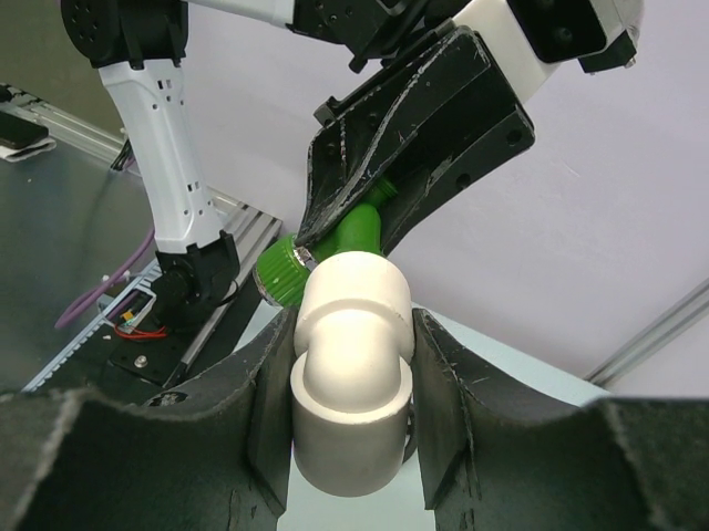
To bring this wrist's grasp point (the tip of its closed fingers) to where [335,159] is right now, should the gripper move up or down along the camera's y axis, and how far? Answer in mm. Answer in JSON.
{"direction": "up", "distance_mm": 76}

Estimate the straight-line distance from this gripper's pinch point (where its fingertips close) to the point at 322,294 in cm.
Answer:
2.2

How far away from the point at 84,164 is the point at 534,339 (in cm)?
90.0

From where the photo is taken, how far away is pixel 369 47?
274 mm

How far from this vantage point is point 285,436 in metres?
0.111

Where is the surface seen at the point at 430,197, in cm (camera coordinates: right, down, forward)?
(3.6, -3.6, 22.0)

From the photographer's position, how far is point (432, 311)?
2.752ft

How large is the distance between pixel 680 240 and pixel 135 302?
2.789ft

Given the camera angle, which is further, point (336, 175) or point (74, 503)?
point (336, 175)

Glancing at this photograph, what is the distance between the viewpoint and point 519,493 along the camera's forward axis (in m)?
0.054

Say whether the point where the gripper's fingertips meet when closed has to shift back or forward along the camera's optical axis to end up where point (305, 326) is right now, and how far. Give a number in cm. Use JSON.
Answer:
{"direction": "back", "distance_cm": 2.2}

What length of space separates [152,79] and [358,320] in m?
0.400

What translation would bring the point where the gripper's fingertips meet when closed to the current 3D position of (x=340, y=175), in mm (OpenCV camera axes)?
(-8, -64, 71)

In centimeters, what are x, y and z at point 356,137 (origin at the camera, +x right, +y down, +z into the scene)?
(-0.2, -6.8, 22.6)

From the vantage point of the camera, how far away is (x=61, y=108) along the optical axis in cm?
82.0

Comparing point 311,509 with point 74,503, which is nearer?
point 74,503

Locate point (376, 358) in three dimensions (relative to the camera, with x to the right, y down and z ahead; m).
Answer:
(0.004, 0.024, 0.116)

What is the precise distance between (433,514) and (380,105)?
7.33 inches

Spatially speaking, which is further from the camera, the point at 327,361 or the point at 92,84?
the point at 92,84

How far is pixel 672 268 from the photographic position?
74.1 centimetres

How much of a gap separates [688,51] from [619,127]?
0.375ft

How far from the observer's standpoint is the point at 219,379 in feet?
0.284

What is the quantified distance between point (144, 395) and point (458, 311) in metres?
0.594

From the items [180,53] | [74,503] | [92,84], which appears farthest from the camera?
[92,84]

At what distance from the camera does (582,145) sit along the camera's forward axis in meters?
0.655

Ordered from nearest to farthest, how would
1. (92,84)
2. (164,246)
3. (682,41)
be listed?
1. (164,246)
2. (682,41)
3. (92,84)

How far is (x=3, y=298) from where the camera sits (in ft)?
1.670
